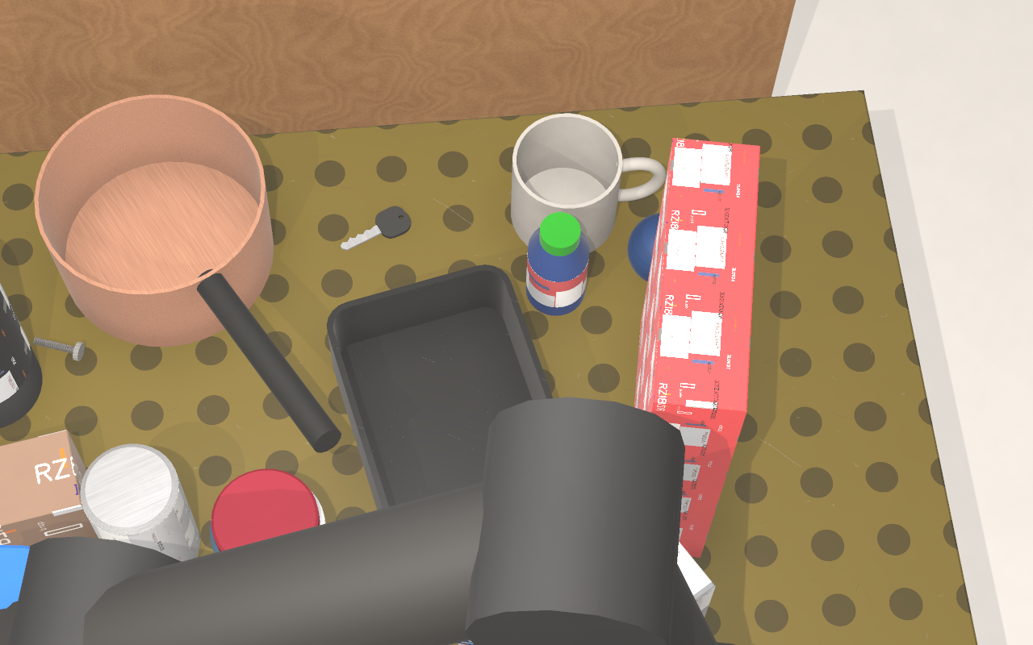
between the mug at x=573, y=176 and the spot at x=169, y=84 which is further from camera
spot at x=169, y=84
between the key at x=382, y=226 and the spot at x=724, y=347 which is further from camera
key at x=382, y=226
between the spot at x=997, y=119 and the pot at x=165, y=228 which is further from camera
spot at x=997, y=119
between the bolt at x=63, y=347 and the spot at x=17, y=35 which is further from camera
spot at x=17, y=35
